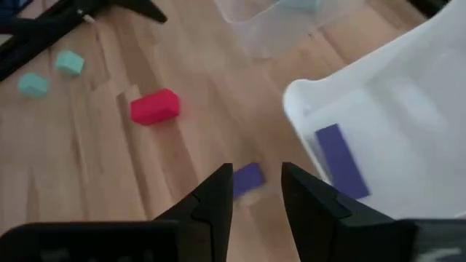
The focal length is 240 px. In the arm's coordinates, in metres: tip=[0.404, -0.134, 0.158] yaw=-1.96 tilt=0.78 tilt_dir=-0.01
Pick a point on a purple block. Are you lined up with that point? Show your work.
Purple block: at (338, 160)
Going straight down, the gripper lands at: (298, 197)
Offset right in the image ~ 0.044 m
Offset up in the image ~ 0.033 m
Image right, in the arm's axes = (cos(yaw), sin(yaw)) = (cos(-1.96), sin(-1.96)) = (-0.379, -0.925)
Image up, in the arm's axes = (-sin(yaw), cos(yaw)) = (0.925, -0.379)
Move = offset right * image right + offset up * image up = 0.044 * (-0.379, -0.925) + 0.033 * (0.925, -0.379) = (0.014, -0.053) m
New position = tip + move = (0.404, -0.134) + (0.014, -0.053) = (0.418, -0.187) m
Length of the move = sqrt(0.014**2 + (-0.053)**2) = 0.055 m
Lined up (within 0.02 m)? 0.055 >= 0.02, so no
